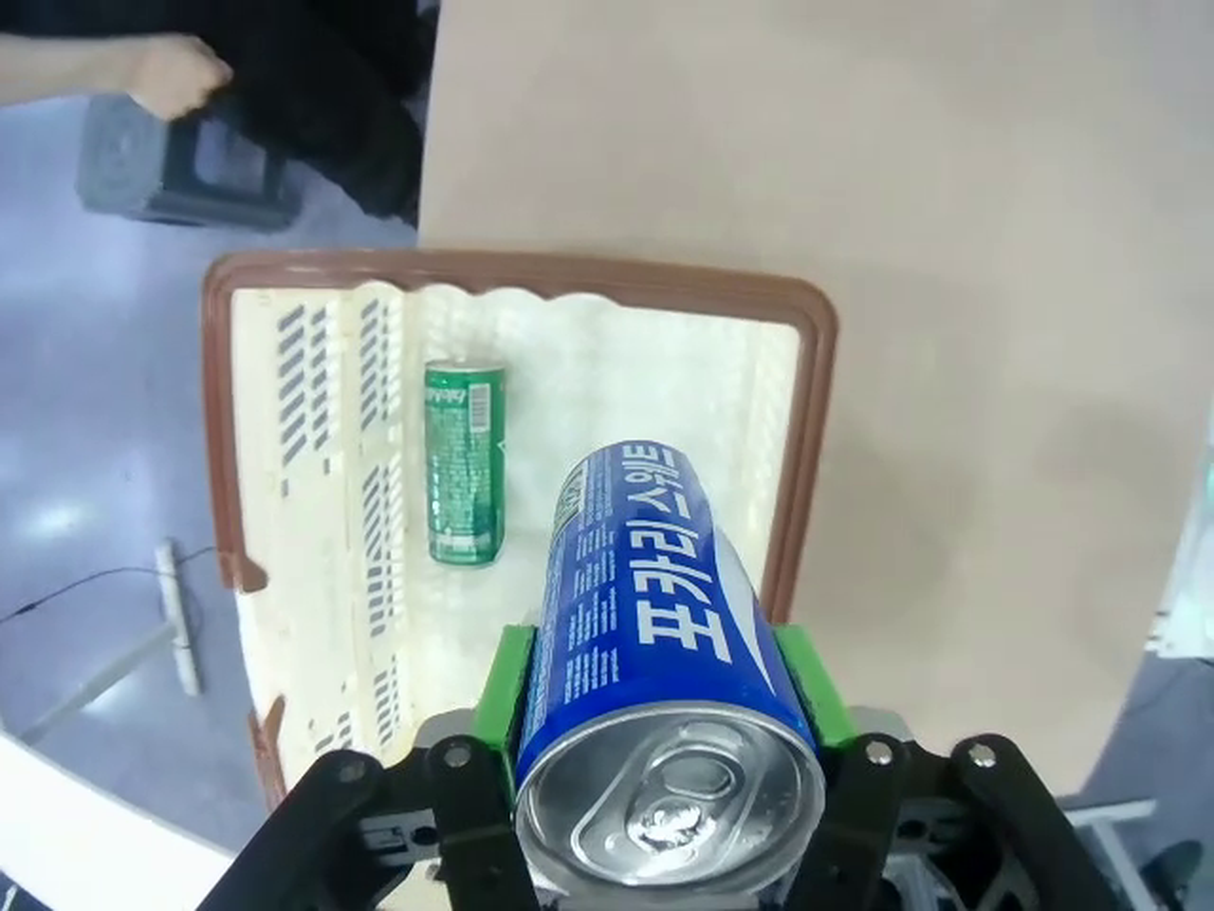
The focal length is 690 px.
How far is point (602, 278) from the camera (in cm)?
22.4
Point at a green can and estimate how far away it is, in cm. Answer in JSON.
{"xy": [465, 390], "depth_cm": 40.2}
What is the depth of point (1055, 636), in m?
0.44
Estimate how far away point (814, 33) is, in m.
0.36
